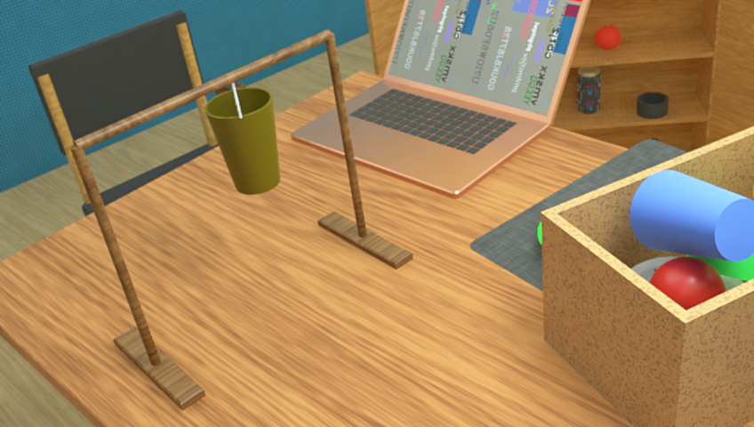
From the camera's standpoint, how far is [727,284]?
2.842 ft

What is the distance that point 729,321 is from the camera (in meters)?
0.712

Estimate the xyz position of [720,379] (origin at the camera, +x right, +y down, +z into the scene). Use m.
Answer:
(0.303, 0.146, 0.747)

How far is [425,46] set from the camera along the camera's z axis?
4.846 feet

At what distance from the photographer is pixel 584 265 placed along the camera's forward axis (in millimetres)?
798

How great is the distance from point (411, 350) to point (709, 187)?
361mm

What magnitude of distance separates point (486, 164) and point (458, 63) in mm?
265

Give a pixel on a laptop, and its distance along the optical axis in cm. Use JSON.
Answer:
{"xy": [459, 91], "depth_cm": 142.6}

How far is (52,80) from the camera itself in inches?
81.13

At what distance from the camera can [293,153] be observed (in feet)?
4.485

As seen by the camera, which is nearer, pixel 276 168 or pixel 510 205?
pixel 276 168

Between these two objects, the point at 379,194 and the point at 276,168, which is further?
the point at 379,194

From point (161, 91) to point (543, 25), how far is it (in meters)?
1.246

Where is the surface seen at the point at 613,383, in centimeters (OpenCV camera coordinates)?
(23.0, 16.6, 82.5)

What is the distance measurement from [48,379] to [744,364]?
771 millimetres

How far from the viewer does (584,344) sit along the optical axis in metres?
0.852

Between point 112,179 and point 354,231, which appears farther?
point 112,179

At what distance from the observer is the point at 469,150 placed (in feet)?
4.185
